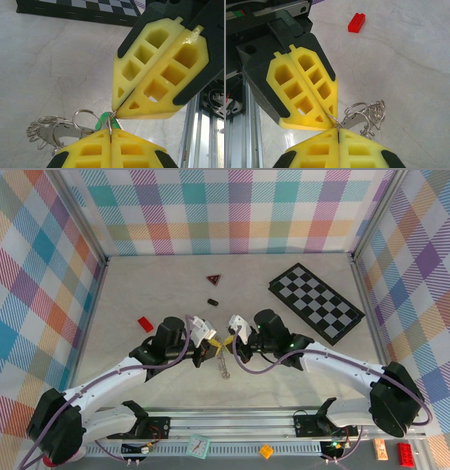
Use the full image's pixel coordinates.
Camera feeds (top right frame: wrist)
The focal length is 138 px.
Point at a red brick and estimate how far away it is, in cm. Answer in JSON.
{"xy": [356, 22], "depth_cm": 39.3}
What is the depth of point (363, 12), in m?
0.449
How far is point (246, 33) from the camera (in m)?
0.076
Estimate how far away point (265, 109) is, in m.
0.098
